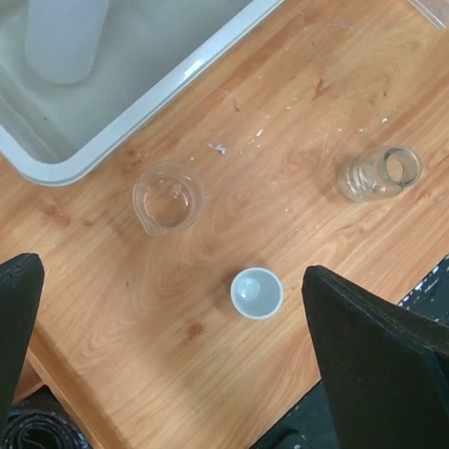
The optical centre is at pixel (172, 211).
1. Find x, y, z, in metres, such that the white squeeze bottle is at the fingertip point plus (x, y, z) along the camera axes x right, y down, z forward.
(-0.073, -0.171, 0.178)
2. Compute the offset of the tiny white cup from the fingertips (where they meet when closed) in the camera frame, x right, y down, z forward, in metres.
(0.075, 0.051, 0.260)
